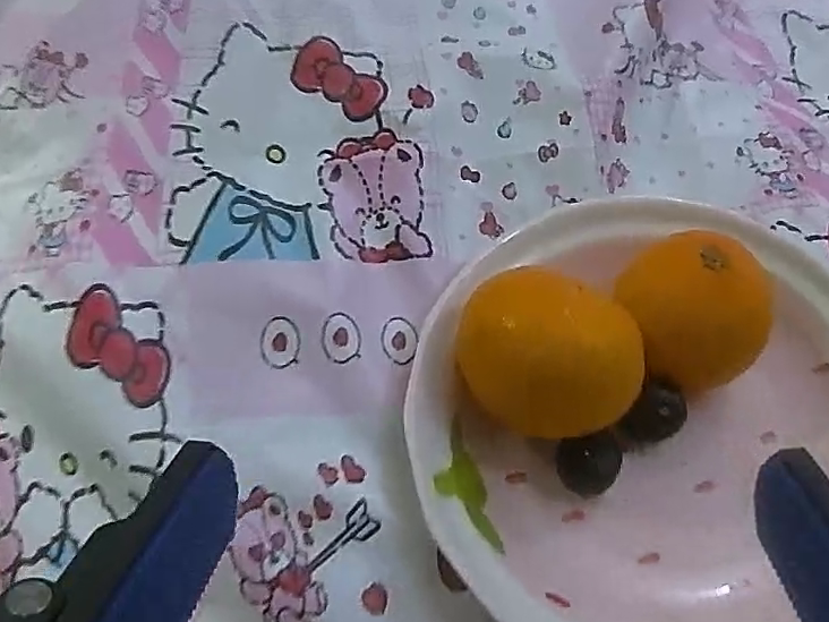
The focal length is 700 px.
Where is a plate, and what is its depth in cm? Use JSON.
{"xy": [649, 586], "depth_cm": 22.2}
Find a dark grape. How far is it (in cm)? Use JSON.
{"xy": [656, 417], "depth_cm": 24.5}
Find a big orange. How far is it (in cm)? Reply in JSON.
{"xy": [700, 295], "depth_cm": 23.9}
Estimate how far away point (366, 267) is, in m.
0.264
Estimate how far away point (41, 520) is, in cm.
18.6
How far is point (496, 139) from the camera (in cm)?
30.4
